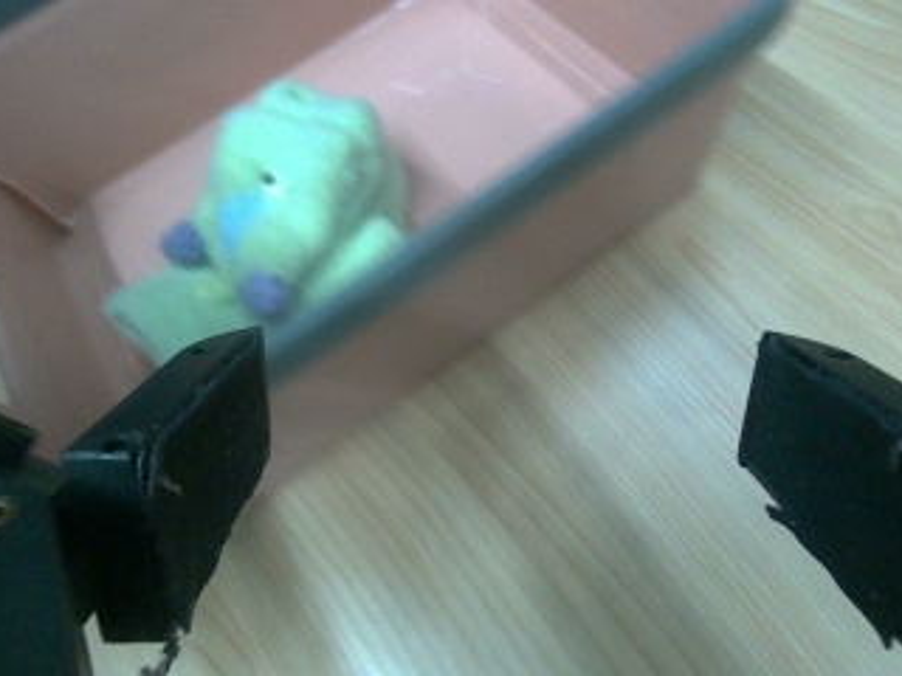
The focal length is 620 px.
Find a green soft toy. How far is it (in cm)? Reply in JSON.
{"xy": [297, 218], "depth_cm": 20.3}
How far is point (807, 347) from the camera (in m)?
0.083
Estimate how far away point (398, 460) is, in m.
0.213
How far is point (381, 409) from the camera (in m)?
0.218
